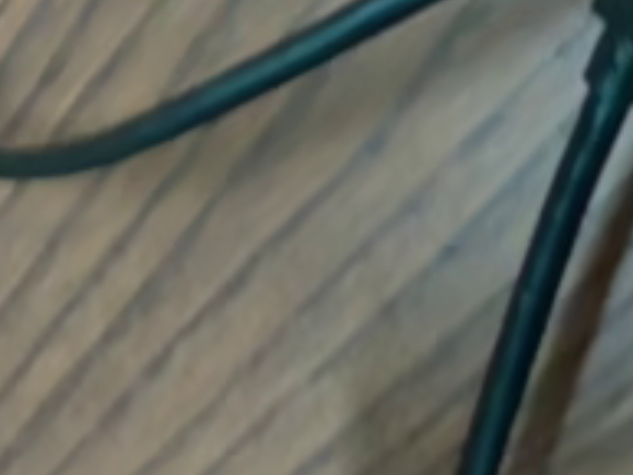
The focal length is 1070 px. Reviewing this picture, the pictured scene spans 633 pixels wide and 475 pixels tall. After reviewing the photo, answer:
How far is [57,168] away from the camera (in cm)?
14.7

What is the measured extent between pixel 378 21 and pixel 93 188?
0.070m

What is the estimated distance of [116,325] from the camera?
16.8 cm

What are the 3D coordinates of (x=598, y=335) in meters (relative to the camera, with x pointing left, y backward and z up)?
(-0.033, -0.123, -0.012)

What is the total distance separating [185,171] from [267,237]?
1.8cm

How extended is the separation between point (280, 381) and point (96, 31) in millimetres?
61

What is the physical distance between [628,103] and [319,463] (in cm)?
7.1

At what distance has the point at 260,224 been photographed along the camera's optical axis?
0.494 ft

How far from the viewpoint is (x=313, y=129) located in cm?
14.4

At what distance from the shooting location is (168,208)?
160mm

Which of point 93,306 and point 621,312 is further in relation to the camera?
point 93,306

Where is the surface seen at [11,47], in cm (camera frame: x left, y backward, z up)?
(4.9, -17.8, 3.1)

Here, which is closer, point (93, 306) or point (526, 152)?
point (526, 152)

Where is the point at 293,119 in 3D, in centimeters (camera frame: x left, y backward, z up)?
(0.3, -14.6, 1.6)

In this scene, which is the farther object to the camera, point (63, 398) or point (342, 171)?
point (63, 398)

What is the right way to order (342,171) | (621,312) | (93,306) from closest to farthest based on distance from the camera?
(621,312)
(342,171)
(93,306)

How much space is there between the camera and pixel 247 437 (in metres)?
0.154

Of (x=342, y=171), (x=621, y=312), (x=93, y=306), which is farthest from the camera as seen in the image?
(x=93, y=306)

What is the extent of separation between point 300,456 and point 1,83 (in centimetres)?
8.0

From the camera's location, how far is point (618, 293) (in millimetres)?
121

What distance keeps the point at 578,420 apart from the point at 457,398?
0.016 metres

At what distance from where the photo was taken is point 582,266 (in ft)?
0.404

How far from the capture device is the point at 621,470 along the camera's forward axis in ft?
0.400
